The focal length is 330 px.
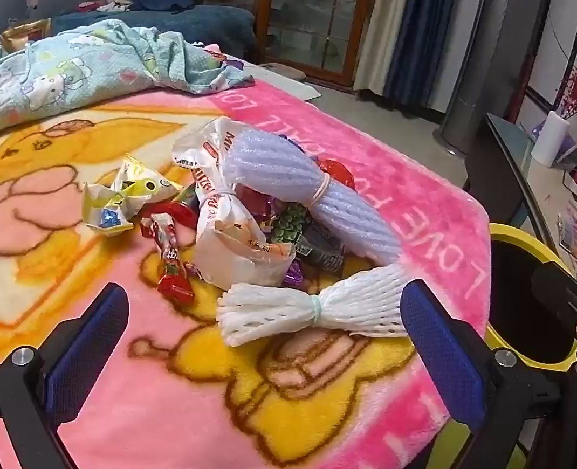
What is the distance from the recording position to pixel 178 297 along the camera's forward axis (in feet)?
0.757

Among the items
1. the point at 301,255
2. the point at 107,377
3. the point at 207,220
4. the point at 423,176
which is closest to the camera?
the point at 107,377

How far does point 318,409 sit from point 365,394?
36 mm

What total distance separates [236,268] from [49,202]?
0.231 meters

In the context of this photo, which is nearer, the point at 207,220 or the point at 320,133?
the point at 207,220

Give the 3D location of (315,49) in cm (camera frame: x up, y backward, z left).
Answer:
(146.0, -234.5, -23.8)

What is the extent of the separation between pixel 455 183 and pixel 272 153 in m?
1.658

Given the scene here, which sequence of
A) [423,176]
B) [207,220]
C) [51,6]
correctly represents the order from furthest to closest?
[51,6], [423,176], [207,220]

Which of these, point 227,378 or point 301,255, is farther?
point 301,255

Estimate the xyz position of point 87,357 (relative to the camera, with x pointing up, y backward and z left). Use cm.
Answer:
(-3.6, -7.5, 5.4)

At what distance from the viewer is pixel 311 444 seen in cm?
18.0

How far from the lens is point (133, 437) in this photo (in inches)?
6.28

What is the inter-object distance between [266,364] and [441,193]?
1.061 feet

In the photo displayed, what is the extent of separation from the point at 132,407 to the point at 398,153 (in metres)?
0.468

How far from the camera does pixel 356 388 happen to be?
0.213 m

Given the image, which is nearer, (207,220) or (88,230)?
(207,220)

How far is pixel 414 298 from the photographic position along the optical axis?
10.5 cm

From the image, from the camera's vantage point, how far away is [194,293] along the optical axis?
247 millimetres

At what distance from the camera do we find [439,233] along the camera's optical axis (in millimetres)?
351

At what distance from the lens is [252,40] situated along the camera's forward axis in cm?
218.0

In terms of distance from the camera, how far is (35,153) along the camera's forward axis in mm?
334

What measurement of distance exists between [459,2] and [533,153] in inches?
53.02

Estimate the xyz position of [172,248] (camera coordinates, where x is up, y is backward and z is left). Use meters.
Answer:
(-0.012, -0.251, 0.091)
